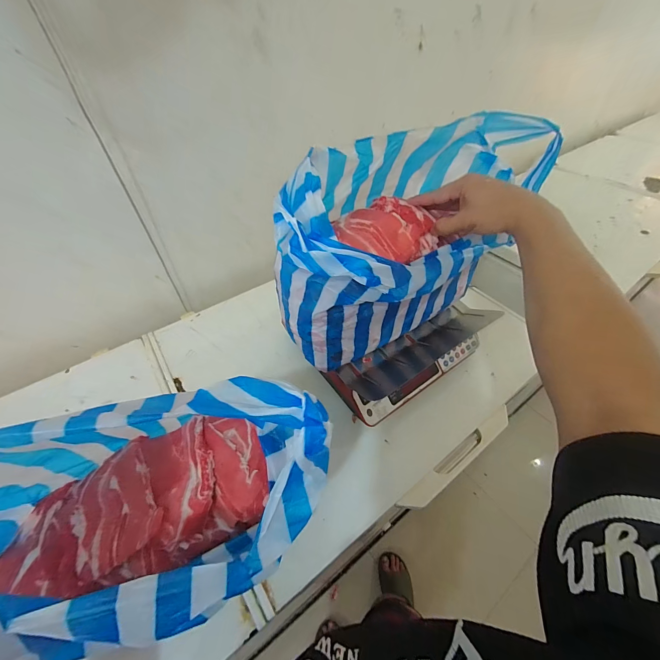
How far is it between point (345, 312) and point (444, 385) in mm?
370

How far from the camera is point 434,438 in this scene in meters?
0.601

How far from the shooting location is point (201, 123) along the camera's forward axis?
0.639 metres

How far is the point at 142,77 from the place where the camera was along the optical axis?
0.539 metres

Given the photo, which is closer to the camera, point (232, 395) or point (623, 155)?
point (232, 395)

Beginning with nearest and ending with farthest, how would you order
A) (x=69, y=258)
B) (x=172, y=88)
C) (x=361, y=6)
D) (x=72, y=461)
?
(x=72, y=461) < (x=172, y=88) < (x=361, y=6) < (x=69, y=258)

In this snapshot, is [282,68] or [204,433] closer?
[204,433]

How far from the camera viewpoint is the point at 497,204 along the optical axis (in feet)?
1.204

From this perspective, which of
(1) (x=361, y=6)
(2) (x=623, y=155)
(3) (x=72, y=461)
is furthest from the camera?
(2) (x=623, y=155)

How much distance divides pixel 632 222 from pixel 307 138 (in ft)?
3.863

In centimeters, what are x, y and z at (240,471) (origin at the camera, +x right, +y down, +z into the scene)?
(-12.2, 19.4, 40.4)

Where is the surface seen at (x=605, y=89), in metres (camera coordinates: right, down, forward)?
(1.377, -1.202, 1.479)

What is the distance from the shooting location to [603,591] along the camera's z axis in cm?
18.0

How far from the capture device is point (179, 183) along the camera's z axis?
673mm

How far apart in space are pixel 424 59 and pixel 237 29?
0.529 m

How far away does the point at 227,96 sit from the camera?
0.639 metres

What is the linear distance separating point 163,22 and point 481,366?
908mm

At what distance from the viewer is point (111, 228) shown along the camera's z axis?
0.780 m

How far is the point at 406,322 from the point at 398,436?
0.761 ft

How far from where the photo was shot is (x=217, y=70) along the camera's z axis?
0.604m

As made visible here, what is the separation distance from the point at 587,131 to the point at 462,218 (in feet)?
6.470

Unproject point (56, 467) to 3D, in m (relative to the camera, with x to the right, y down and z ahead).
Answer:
(-0.366, 0.185, 0.396)

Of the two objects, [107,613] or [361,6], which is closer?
[107,613]
